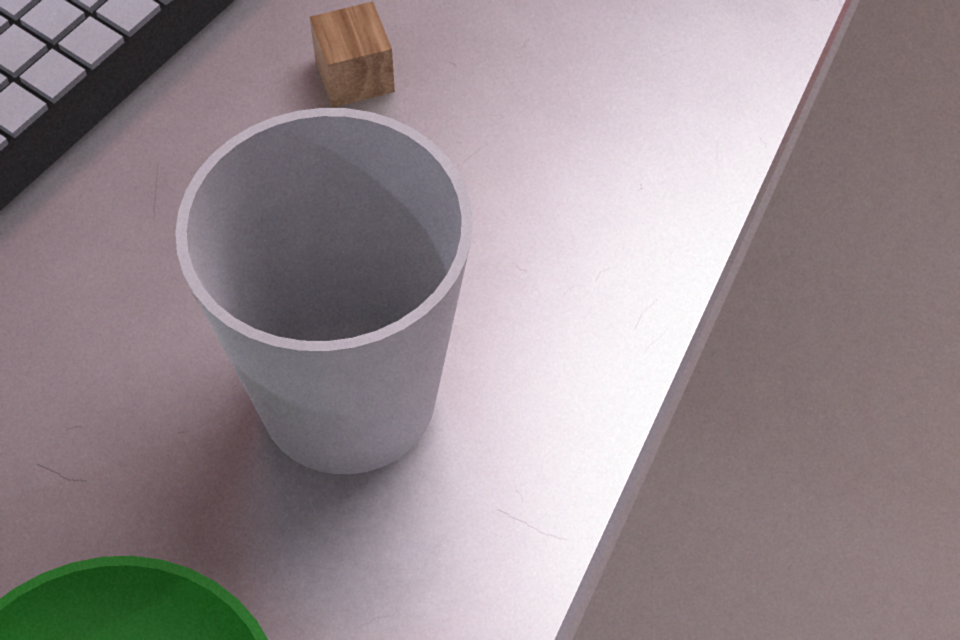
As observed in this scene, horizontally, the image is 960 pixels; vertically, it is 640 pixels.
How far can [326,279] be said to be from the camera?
51.8 centimetres

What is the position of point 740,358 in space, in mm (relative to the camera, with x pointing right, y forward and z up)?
(256, 1618, -38)

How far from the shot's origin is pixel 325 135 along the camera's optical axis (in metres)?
0.470

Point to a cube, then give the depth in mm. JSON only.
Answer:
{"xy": [352, 54], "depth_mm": 570}

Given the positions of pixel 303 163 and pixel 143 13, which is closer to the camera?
pixel 303 163

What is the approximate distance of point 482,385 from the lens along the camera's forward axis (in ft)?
1.731

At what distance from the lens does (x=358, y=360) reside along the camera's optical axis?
433 mm

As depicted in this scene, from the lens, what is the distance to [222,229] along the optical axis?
0.470 metres

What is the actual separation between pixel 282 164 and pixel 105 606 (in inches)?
5.41

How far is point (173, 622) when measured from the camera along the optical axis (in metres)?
0.475

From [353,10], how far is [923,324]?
1.170 meters

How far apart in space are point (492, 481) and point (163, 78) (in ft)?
0.656

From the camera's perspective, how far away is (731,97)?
1.936ft

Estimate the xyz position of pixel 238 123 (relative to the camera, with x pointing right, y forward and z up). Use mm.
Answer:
(-86, 584, 70)

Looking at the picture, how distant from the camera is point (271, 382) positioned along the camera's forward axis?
45.2 centimetres

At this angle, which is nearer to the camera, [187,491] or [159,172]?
[187,491]

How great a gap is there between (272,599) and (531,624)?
3.04 inches

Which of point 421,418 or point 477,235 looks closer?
point 421,418
